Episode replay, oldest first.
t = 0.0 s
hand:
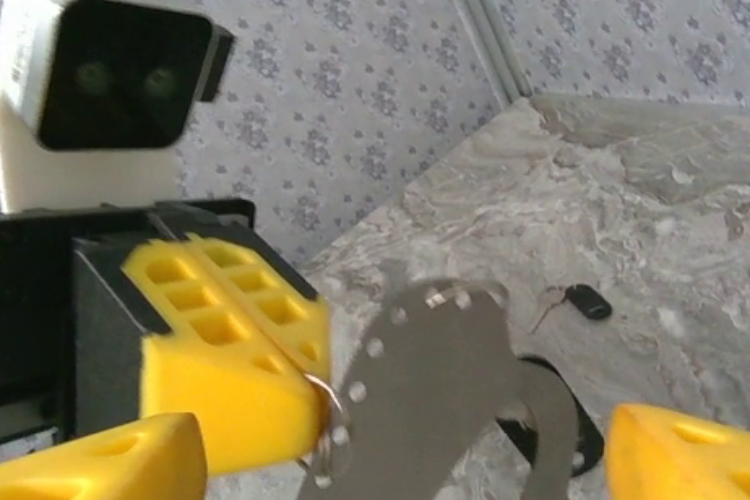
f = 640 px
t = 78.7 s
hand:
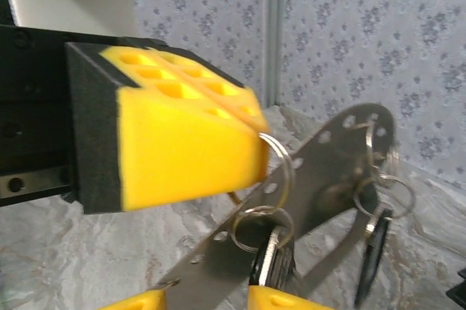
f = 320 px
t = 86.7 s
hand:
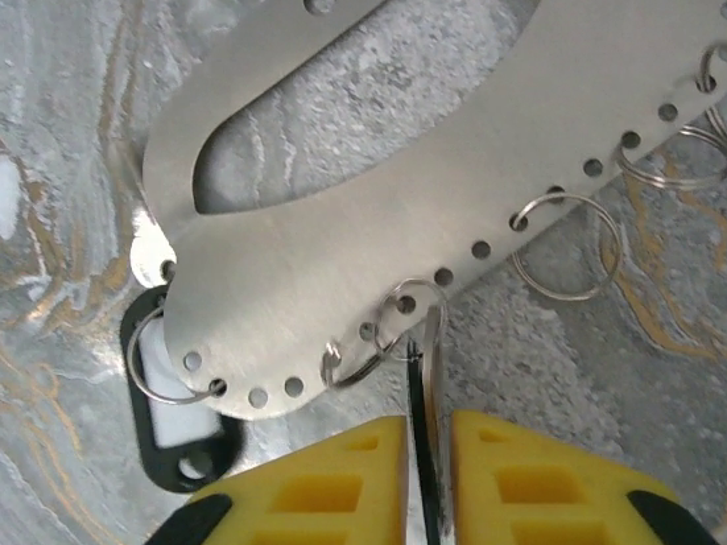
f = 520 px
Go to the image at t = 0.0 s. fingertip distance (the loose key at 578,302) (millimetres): 431
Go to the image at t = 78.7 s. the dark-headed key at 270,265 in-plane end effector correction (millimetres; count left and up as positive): (-18, 10)
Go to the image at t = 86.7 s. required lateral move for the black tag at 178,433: left
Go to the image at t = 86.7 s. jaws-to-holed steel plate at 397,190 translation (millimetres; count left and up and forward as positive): (7, 32, 45)
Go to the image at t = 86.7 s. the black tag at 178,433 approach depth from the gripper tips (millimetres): 24
